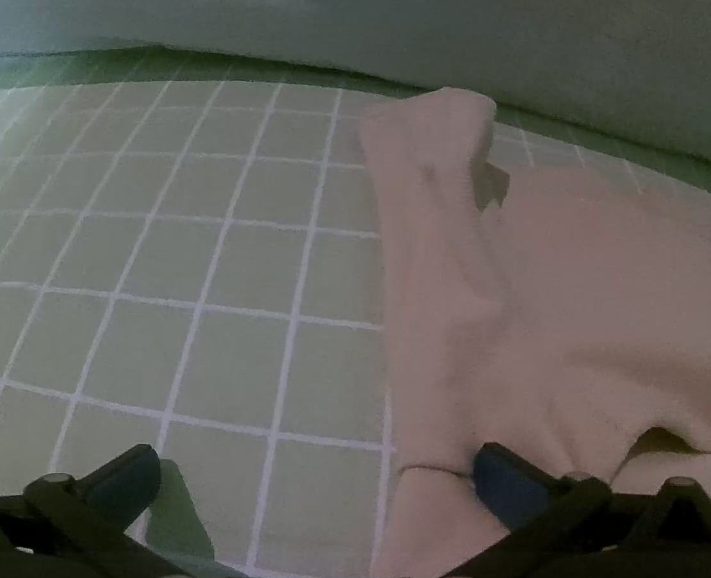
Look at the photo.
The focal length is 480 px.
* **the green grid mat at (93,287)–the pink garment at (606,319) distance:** 22.2 centimetres
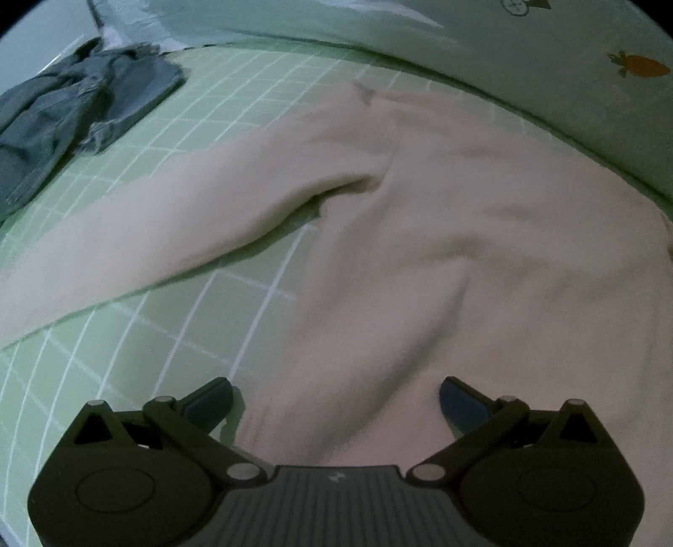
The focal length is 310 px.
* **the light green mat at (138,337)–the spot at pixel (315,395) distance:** 11.2 centimetres
